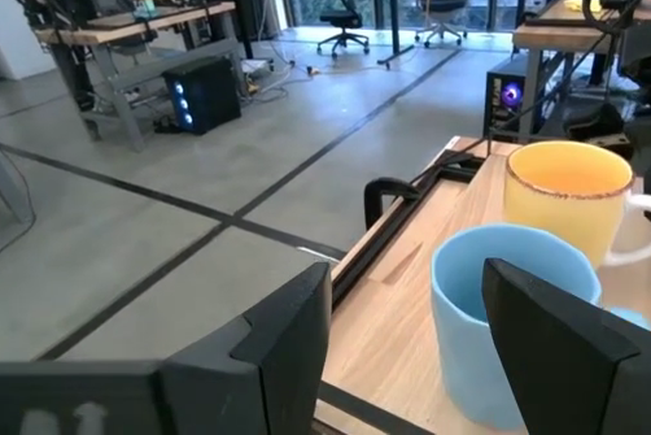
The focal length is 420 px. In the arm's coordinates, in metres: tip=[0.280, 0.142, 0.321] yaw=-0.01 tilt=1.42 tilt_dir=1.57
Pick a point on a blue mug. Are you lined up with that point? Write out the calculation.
Blue mug: at (524, 246)
Going straight down, the gripper lands: below the picture
Gap right in the picture ≈ 0.082 m
Gap up in the picture ≈ 0.127 m
Picture right, in the arm's axes = (cos(yaw), sin(yaw)) = (cos(-0.01), sin(-0.01)) = (1.000, -0.010)
Picture up, in the arm's axes = (-sin(yaw), cos(yaw)) = (0.010, 1.000)
Move = gap right × picture right + gap up × picture up = 0.082 × (1.000, -0.010) + 0.127 × (0.010, 1.000) = (0.083, 0.126) m
New position = tip + move = (0.280, 0.142) + (0.083, 0.126) = (0.363, 0.268) m
Distance to move = √(0.083² + 0.126²) = 0.151 m
Lined up (within 0.02 m)? 0.151 ≥ 0.02, so no
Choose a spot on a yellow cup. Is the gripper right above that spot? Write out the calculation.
Yellow cup: at (567, 196)
Going straight down, the gripper lands: below the picture
Gap right in the picture ≈ 0.117 m
Gap up in the picture ≈ 0.158 m
Picture right, in the arm's axes = (cos(yaw), sin(yaw)) = (cos(-0.01), sin(-0.01)) = (1.000, -0.010)
Picture up, in the arm's axes = (-sin(yaw), cos(yaw)) = (0.010, 1.000)
Move = gap right × picture right + gap up × picture up = 0.117 × (1.000, -0.010) + 0.158 × (0.010, 1.000) = (0.119, 0.157) m
New position = tip + move = (0.280, 0.142) + (0.119, 0.157) = (0.399, 0.299) m
Distance to move = √(0.119² + 0.157²) = 0.197 m
Lined up (within 0.02 m)? 0.197 ≥ 0.02, so no
